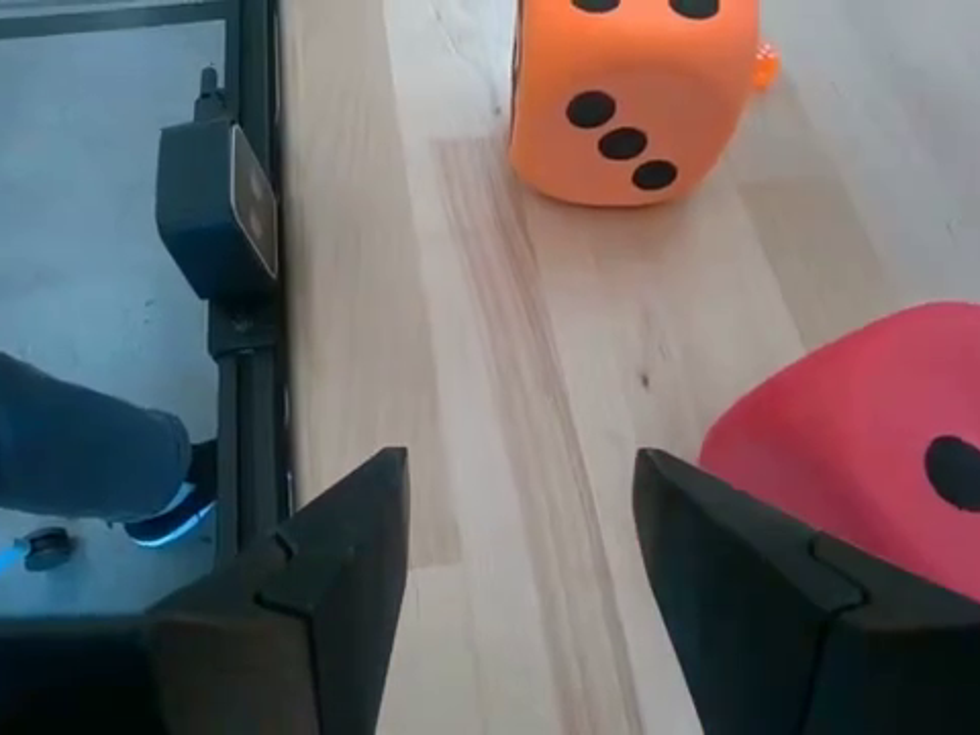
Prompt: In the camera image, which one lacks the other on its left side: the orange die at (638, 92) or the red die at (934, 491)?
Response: the orange die

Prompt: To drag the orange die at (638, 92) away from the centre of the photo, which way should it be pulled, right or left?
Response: right

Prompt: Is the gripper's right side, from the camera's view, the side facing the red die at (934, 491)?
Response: yes

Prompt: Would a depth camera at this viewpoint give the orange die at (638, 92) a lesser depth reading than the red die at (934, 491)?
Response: no

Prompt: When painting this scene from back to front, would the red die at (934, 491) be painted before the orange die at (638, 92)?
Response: no

